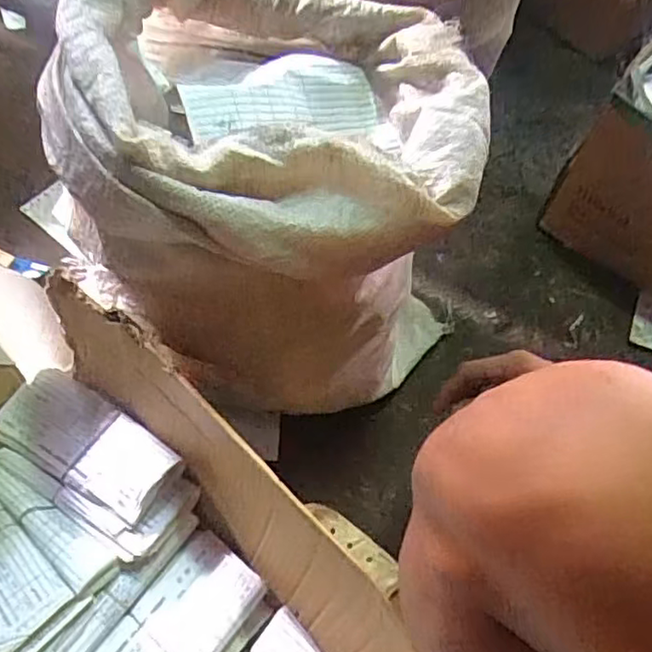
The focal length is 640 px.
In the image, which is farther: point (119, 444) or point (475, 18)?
point (475, 18)

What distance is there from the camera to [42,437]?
643mm

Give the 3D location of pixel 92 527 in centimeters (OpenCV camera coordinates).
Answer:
(-22.6, 19.5, 59.4)

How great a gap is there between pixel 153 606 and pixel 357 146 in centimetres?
45.4

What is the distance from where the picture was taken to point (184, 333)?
57.9 centimetres

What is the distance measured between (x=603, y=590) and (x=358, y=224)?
0.298 metres

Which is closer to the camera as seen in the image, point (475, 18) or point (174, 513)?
point (174, 513)

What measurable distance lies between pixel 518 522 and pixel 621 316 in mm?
744

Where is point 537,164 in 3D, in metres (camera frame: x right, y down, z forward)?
(0.336, -0.256, 1.054)

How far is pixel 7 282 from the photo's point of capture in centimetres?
61.3

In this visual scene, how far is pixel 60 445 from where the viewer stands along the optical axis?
0.636 m

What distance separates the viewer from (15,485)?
0.625 metres

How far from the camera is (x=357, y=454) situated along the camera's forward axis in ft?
2.571

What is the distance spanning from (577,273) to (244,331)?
0.547 m

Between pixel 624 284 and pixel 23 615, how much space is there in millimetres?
835

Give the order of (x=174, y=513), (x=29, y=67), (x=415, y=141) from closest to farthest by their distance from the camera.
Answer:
(x=415, y=141)
(x=174, y=513)
(x=29, y=67)

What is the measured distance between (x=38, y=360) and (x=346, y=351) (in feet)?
1.090

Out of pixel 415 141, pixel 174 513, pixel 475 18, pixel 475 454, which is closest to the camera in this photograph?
pixel 475 454

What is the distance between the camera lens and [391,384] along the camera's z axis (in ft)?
2.546

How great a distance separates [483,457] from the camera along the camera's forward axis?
0.246m

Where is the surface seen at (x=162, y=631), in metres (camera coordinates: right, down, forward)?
(-0.153, 0.286, 0.573)

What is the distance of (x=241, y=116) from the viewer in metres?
0.553

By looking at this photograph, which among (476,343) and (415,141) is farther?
(476,343)
